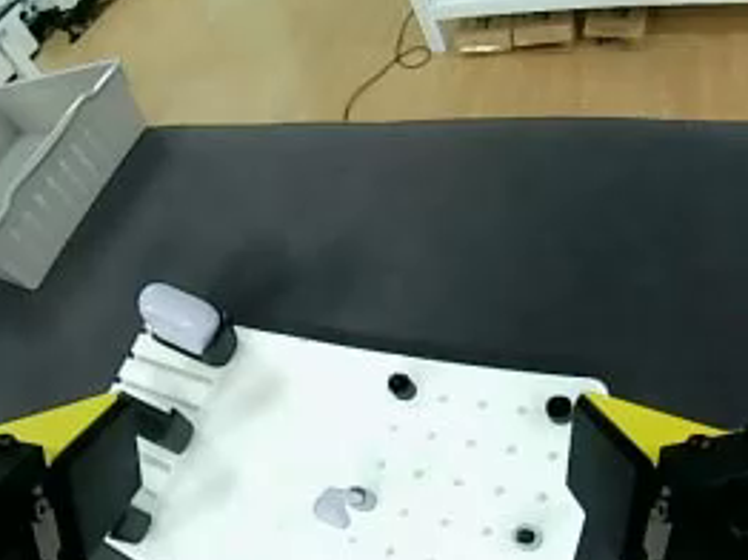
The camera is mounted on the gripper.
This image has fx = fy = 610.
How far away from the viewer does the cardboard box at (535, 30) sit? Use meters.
approx. 1.674m
